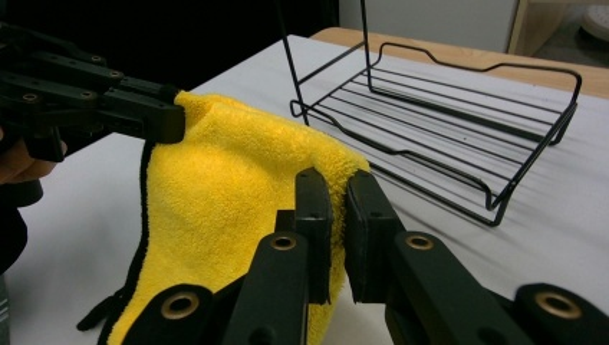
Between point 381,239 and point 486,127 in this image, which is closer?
point 381,239

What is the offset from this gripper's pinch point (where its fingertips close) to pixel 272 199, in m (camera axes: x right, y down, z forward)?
(-0.023, 0.005, 0.024)

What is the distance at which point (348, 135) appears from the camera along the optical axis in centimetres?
33.2

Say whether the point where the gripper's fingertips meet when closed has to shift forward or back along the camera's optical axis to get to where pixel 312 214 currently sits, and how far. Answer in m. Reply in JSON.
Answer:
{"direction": "back", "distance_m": 0.036}

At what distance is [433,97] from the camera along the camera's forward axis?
1.155ft

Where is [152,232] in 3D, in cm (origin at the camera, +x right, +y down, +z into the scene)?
(-8.3, 3.3, 17.0)

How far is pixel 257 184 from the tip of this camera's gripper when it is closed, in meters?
0.044

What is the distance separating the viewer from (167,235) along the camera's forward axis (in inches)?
6.51

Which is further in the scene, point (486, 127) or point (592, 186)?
point (486, 127)

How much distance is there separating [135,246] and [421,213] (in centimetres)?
25.0

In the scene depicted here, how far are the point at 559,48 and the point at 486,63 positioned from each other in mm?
1461

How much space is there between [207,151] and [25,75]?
11.1 cm

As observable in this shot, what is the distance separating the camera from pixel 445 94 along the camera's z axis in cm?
34.9

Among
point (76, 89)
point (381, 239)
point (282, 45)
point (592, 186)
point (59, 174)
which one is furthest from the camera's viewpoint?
point (282, 45)

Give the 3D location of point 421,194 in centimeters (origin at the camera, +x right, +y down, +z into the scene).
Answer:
(9.7, 1.9, 25.7)

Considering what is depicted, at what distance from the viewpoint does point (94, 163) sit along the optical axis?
1.323 feet

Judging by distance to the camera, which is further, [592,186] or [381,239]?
[592,186]

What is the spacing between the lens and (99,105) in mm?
160

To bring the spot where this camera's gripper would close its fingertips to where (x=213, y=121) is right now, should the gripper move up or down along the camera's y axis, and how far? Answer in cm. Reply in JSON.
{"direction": "up", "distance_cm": 3.3}

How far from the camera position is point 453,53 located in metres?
0.443

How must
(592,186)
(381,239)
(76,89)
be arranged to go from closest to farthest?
(381,239), (76,89), (592,186)

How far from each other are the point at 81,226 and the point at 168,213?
0.736 ft

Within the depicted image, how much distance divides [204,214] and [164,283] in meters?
0.048

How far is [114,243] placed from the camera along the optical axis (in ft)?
0.954

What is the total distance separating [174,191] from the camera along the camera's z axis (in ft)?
0.532

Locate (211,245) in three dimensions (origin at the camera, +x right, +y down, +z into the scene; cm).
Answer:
(-4.4, 3.5, 15.0)

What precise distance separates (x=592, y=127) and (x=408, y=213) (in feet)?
0.602
